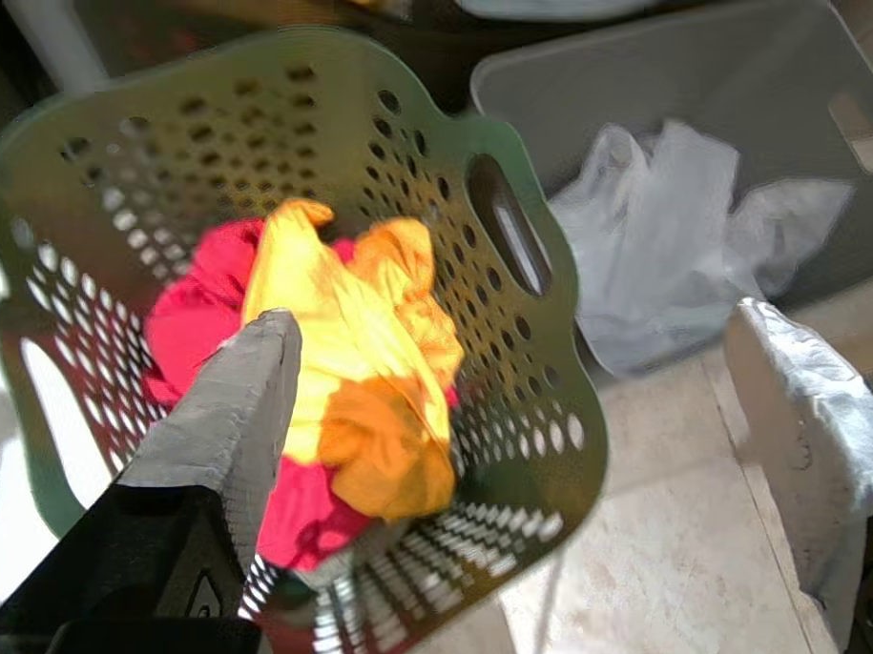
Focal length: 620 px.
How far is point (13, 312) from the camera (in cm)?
31.3
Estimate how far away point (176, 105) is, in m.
0.409
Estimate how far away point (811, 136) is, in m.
0.614
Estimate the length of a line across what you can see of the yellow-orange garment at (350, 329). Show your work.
True size ~ 30.6 cm
Opposite edges: (314, 202), (403, 515)
Size in pixels = sqrt((403 - 314)**2 + (515 - 202)**2) = 325 px
